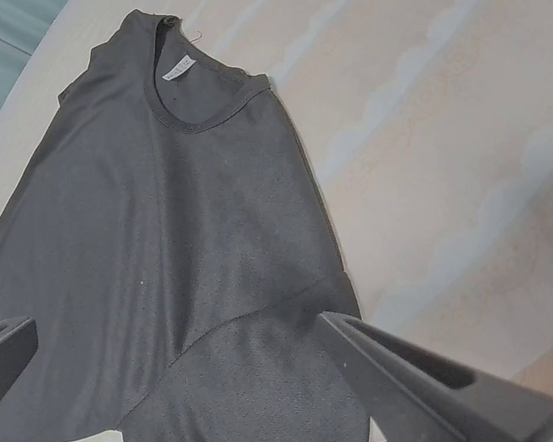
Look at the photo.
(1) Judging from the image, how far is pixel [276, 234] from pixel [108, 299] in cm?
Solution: 15.4 centimetres
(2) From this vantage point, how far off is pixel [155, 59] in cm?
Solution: 26.8 centimetres
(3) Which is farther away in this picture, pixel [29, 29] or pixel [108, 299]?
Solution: pixel [29, 29]
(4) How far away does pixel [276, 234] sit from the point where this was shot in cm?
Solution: 16.7 centimetres
